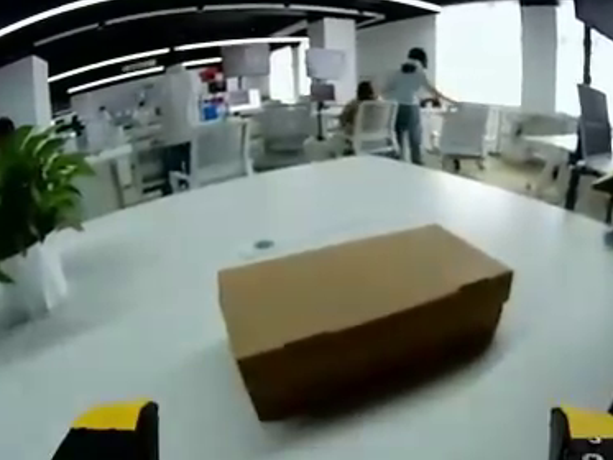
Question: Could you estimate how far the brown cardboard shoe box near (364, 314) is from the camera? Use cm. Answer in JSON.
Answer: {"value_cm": 29.5}

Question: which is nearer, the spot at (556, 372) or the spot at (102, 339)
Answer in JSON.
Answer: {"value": "spot at (556, 372)"}

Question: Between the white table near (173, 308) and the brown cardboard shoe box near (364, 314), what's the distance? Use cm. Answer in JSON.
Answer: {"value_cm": 33.0}

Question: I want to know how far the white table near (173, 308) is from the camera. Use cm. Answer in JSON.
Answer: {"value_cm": 49.7}

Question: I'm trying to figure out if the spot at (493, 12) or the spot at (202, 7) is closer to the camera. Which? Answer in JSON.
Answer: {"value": "spot at (493, 12)"}

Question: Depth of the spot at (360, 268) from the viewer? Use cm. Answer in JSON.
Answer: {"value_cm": 37.1}

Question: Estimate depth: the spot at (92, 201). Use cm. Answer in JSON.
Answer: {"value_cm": 276.9}

